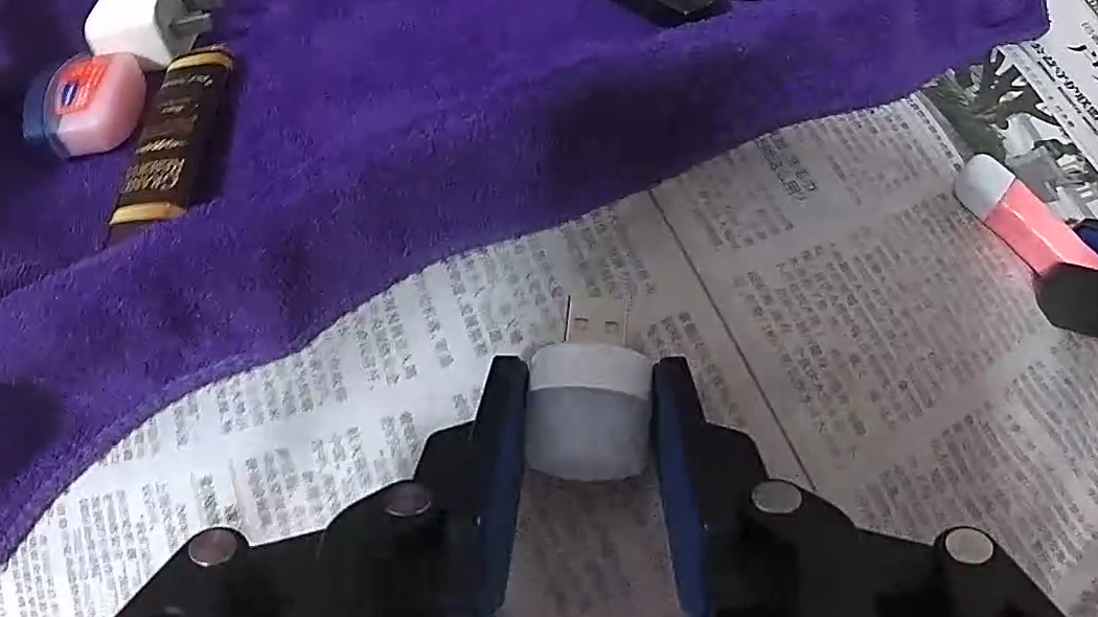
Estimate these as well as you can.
right or left: where does the towel seen at (408, 74) have to go to get to the white USB plug? -> right
Would you say the towel seen at (408, 74) is farther from the viewer than the white USB plug, or closer to the viewer? -> farther
Up or down in the image: which way must the white USB plug move to reach the towel seen at (408, 74)? -> up
Is the white USB plug narrow enough for the jaws at an opening of 5 cm? Write 1 for yes and 0 for no. -> 1
